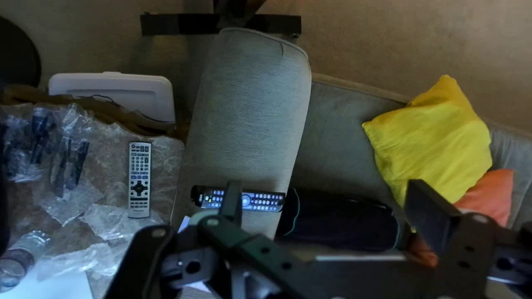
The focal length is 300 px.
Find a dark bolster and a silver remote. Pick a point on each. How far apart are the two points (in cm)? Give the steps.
Dark bolster: at (344, 220), depth ~ 92.5 cm
Silver remote: at (139, 181), depth ~ 76.1 cm
Offset across the image ~ 56.9 cm
Depth offset = 92.5 - 76.1 = 16.4 cm
Total distance = sqrt(offset across the image**2 + depth offset**2) = sqrt(56.9**2 + 16.4**2) = 59.2 cm
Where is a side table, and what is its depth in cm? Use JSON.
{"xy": [164, 166], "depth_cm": 79.0}
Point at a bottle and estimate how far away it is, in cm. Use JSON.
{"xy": [20, 259], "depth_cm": 64.3}
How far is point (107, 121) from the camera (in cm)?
75.3
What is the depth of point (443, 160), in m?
0.966
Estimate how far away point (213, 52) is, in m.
0.703
